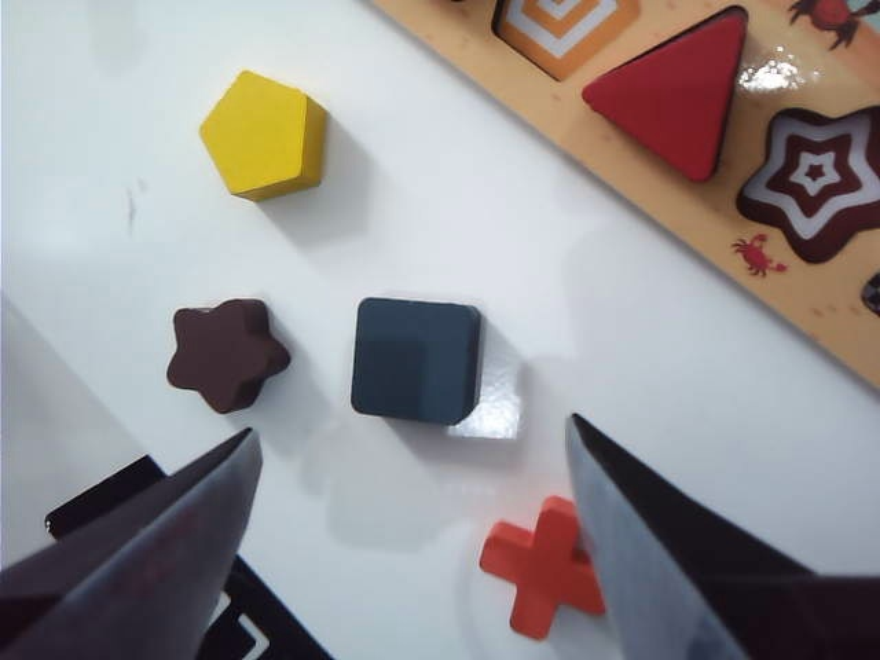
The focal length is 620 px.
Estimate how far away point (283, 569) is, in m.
0.186
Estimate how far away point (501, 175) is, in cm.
16.5
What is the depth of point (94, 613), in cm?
7.3
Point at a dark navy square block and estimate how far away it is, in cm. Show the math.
Position in the image: (417, 349)
Edges: (355, 356), (477, 366)
Size in the image = √((477 − 355)² + (366 − 356)²) = 122 px
Actual size ≈ 3.2 cm
Depth = focal length × actual size / size in the image = 620 × 3.2 / 122 = 16.3 cm
